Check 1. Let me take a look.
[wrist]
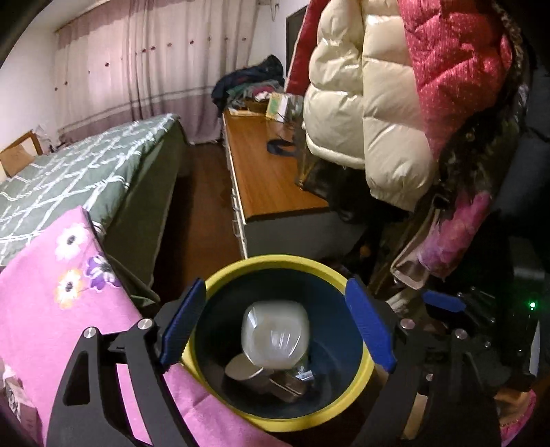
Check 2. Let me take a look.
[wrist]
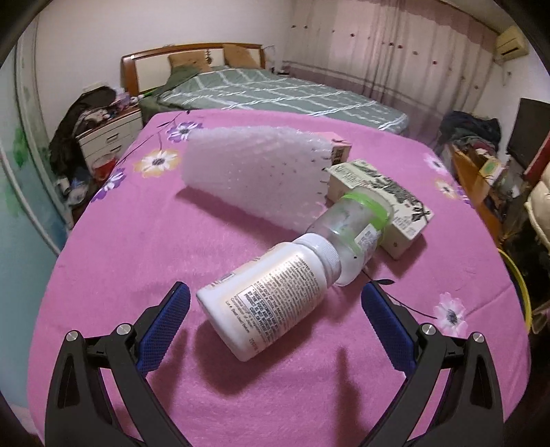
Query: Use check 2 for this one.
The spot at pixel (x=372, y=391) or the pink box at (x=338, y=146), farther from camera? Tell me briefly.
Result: My answer is the pink box at (x=338, y=146).
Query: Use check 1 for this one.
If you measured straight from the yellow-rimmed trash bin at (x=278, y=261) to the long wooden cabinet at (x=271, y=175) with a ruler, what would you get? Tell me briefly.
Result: Somewhere around 49.3 cm.
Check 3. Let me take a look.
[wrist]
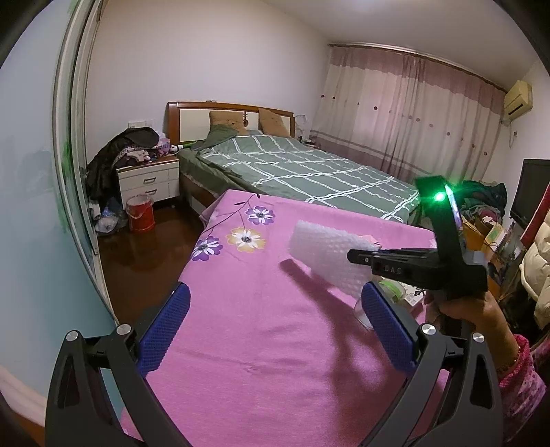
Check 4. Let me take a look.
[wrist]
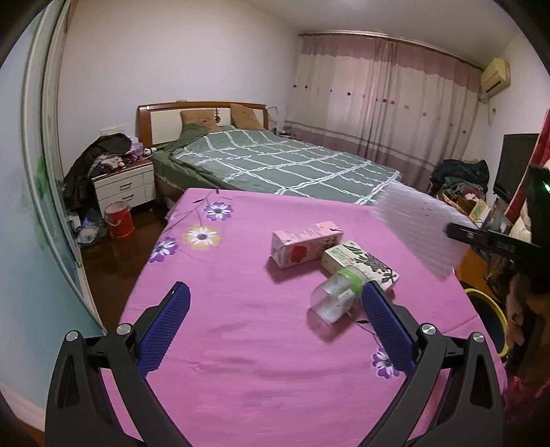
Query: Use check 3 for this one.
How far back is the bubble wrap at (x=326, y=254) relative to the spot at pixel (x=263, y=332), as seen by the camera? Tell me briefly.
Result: 6.6 cm.
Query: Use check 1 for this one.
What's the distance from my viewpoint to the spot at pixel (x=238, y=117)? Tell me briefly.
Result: 144.8 cm from the camera.
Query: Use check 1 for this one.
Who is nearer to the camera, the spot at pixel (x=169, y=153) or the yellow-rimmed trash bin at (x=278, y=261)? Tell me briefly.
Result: The yellow-rimmed trash bin at (x=278, y=261) sits closer.
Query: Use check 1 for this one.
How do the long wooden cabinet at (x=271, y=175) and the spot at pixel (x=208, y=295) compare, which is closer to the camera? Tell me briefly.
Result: The spot at pixel (x=208, y=295) is closer.
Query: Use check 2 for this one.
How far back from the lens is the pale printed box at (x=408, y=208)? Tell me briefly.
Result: The depth is 17.8 cm.
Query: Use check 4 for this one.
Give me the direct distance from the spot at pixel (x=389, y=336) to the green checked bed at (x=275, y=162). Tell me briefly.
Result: Close to 156.9 cm.
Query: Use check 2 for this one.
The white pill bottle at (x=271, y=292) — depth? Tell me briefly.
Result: Around 9.6 cm.
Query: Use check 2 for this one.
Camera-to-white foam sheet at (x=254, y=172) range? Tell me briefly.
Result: Roughly 17.2 cm.
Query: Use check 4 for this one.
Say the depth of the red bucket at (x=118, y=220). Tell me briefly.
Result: Somewhere near 130.7 cm.
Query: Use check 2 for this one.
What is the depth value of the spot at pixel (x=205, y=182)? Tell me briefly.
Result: I'd say 19.4 cm.
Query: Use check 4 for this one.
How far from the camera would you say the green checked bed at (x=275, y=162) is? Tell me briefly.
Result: 154.9 cm.
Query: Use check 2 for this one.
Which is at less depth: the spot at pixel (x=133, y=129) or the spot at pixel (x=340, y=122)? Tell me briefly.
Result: The spot at pixel (x=340, y=122) is closest.
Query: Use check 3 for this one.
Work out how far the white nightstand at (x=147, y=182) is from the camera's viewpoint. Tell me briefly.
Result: Looks like 153.6 cm.
